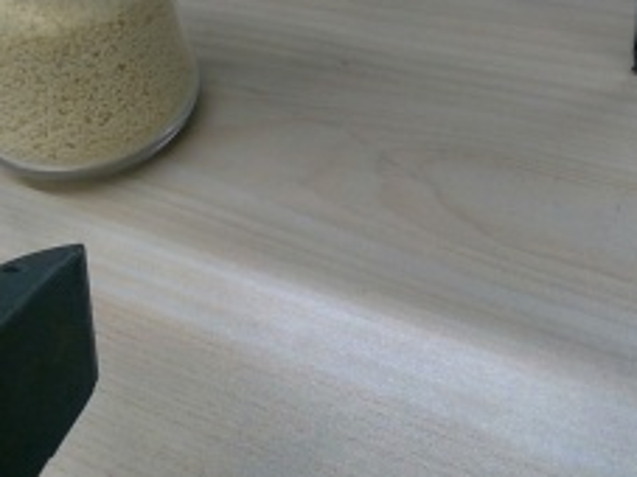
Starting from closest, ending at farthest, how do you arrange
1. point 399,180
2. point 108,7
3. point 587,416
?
1. point 587,416
2. point 108,7
3. point 399,180

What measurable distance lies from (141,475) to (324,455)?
0.128ft

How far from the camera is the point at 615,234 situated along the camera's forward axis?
168 mm

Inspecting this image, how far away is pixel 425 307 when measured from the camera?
0.509 ft

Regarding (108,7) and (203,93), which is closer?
(108,7)

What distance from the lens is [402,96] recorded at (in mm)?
215

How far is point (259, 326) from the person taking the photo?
0.506 ft

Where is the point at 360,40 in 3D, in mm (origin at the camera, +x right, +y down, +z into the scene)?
(17, -79, 241)

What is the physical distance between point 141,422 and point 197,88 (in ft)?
0.381

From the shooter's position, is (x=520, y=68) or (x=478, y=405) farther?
(x=520, y=68)

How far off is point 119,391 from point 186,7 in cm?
18.6

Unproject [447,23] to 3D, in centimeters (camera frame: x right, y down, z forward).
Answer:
(5.3, -8.8, 24.6)

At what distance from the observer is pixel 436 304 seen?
0.512ft

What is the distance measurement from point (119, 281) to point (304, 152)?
0.071 m

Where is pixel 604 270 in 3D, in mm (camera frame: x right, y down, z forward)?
(75, 8, 160)

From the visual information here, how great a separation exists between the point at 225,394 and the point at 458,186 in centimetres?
9.2

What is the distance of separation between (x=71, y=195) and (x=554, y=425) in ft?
0.494

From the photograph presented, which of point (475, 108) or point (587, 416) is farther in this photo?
point (475, 108)

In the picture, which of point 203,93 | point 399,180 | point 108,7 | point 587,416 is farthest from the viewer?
point 203,93

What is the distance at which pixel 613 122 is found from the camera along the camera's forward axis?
0.200m

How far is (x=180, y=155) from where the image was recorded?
20.0 cm

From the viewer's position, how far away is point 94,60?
6.58 inches

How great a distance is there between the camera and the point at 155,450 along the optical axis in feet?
0.441
